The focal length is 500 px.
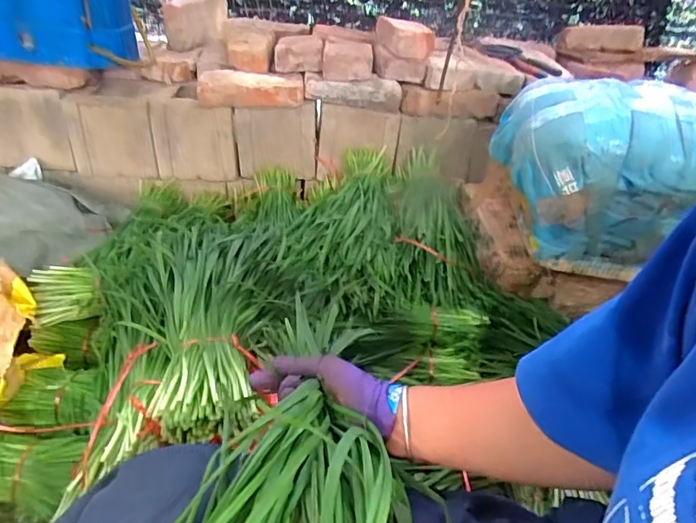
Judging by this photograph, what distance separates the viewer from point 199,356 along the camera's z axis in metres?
0.602

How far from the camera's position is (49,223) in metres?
1.122

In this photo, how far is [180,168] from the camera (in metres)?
1.290

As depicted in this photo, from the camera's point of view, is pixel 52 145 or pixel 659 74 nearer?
pixel 52 145

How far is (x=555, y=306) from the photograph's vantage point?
1.084 m

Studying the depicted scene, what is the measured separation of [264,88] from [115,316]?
2.088 feet

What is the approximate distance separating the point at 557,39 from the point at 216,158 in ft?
3.381

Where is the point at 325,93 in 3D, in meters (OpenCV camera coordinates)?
(-0.055, -0.405, 1.202)

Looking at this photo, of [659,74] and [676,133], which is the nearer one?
[676,133]

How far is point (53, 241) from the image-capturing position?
1.108 metres

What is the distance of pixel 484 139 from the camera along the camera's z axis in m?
1.238

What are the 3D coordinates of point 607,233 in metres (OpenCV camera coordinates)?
(0.478, -0.052, 0.919)

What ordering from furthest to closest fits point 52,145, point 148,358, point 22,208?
point 52,145 → point 22,208 → point 148,358

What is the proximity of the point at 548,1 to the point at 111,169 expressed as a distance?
4.218ft

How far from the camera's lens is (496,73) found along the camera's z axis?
1203 mm

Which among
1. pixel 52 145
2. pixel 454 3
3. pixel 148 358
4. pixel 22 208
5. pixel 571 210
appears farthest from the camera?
pixel 454 3

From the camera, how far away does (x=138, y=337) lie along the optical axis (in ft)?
2.294

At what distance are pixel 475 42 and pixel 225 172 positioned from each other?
80.5 centimetres

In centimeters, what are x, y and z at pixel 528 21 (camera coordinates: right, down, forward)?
(53.2, -70.7, 147.0)

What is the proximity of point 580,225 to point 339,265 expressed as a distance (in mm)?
446

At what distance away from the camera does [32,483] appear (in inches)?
27.90

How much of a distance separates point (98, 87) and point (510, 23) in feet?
3.845
